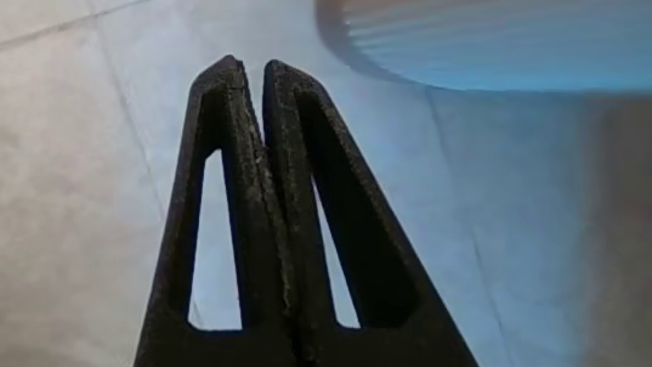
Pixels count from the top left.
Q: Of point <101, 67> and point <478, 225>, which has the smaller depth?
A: Point <101, 67>.
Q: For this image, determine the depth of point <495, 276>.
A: 85.9 cm.
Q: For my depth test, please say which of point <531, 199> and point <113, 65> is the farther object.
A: Point <531, 199>.
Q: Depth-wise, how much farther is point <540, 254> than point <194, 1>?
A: 11.6 cm.
